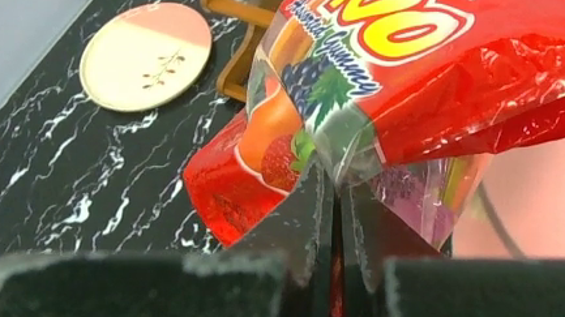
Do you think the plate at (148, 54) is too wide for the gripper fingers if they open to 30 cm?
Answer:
no
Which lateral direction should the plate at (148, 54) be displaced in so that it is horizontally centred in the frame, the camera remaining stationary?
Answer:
right
